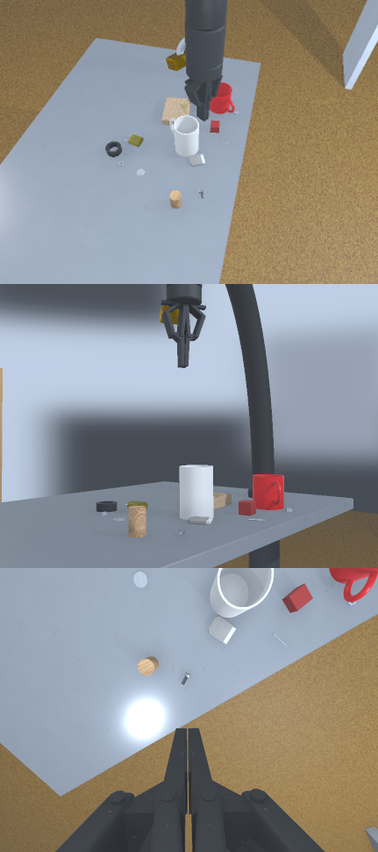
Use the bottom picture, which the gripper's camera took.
Is the surface at (118,761) nearer the camera than the bolt at (185,678) is? Answer yes or no. no
How far is the cylinder at (147,665) from me, looking through this camera in m? Tell me briefly. 0.349 m or so.
what is distance of the cube at (297,598) to the camera
Answer in m. Tell me briefly. About 0.325 m.
What's the distance to the coin at (140,579) from the camera position in m? Answer in a sentence. Its depth is about 0.342 m.
What's the spatial distance between the plug at (221,629) and the surface at (339,773) in m? Tell me briefly. approx 1.611 m
How far is the mug at (239,589) to the cylinder at (147,665) in m? Tell me briefly. Estimated: 0.219 m.
Length of the straight line joining the bolt at (185,678) and the cube at (297,598) in m? Tell me briefly. About 0.243 m.
What distance separates the surface at (149,712) from the camera in m? Tell me briefly. 0.437 m, roughly.
